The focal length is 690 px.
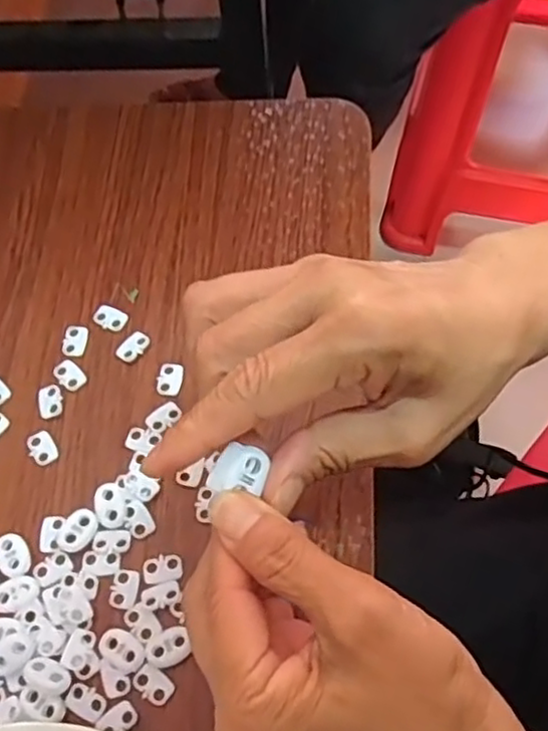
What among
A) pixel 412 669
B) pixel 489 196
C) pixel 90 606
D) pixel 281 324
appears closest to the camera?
pixel 412 669

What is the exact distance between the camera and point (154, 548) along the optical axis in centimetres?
32.9

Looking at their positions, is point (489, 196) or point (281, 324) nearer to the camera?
point (281, 324)

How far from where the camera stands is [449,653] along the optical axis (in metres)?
0.20

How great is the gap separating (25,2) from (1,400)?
3.943ft

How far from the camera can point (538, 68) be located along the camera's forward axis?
119.8 centimetres

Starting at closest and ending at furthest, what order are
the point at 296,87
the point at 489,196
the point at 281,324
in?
the point at 281,324 → the point at 296,87 → the point at 489,196

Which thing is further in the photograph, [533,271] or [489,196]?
[489,196]

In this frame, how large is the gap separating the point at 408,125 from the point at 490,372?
0.86 m

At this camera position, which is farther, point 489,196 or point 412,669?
point 489,196

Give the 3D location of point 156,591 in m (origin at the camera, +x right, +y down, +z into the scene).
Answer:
(-0.056, 0.108, 0.316)

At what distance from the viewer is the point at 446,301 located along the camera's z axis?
23.6 centimetres

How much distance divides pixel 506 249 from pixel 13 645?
0.883 feet

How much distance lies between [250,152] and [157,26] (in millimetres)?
172

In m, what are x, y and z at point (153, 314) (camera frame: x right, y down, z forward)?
(-0.069, -0.026, 0.400)

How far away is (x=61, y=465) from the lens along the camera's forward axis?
0.35 meters

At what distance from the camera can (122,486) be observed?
34.4 cm

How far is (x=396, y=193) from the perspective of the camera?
106.4 centimetres

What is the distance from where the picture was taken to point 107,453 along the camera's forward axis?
355 mm

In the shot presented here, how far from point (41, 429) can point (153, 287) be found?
0.10m

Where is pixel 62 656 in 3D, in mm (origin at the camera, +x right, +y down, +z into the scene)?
(-96, 133, 300)

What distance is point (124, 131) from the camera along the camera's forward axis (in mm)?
466

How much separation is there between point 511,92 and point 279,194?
36.60 inches
